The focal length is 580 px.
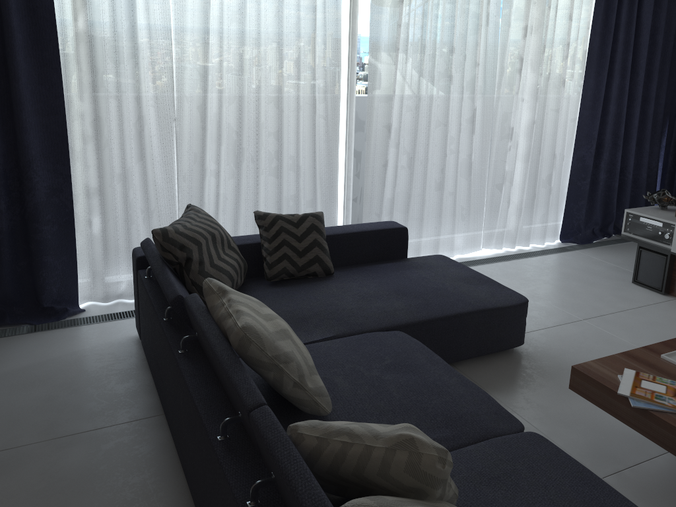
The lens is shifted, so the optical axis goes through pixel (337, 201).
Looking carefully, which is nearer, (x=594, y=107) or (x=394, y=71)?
(x=394, y=71)

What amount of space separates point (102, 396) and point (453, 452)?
5.30 ft

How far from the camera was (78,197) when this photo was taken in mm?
3395

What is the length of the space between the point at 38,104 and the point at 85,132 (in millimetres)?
293

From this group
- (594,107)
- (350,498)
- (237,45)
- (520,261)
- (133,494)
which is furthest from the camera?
(594,107)

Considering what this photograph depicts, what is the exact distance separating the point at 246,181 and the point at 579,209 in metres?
3.01

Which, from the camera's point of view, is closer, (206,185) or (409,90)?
(206,185)

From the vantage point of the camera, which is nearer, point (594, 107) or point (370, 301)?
point (370, 301)

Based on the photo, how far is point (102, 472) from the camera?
212 centimetres

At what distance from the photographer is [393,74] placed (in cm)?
399

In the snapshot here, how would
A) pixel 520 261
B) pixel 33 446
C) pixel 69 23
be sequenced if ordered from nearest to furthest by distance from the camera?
pixel 33 446 < pixel 69 23 < pixel 520 261

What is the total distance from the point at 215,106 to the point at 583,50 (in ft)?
10.0

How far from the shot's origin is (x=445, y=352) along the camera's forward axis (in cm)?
287

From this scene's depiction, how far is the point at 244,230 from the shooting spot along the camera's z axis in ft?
12.8

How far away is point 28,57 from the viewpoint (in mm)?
3073

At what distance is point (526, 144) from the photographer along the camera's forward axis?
15.5 feet

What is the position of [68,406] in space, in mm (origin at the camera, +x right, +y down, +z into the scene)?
(-1161, 887, 2517)

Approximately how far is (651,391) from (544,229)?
299cm

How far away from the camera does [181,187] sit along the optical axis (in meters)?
3.63

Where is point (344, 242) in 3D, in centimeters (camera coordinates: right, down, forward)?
(4, 24, 347)

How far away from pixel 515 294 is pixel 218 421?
1945 mm

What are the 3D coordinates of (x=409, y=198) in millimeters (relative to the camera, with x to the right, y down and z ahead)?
(528, -23, 4300)

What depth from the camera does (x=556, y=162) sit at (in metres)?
4.95
